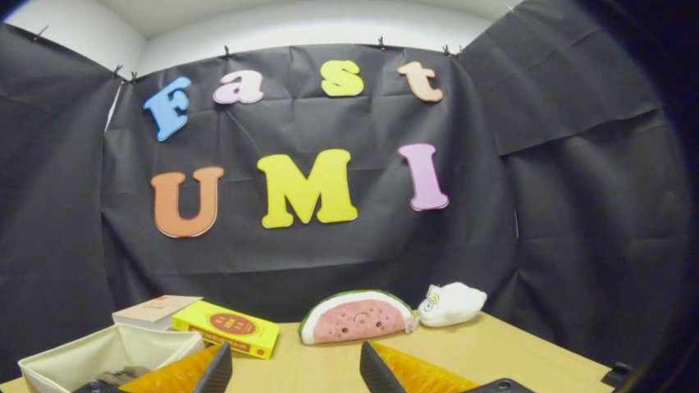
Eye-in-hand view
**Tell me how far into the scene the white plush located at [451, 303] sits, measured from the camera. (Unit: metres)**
0.63 m

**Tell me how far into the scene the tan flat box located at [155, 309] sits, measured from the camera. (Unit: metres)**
0.52 m

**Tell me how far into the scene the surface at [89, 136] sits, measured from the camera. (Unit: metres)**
0.74 m

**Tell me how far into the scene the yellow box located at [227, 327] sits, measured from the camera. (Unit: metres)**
0.52 m

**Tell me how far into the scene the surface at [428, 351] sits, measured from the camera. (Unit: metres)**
0.50 m

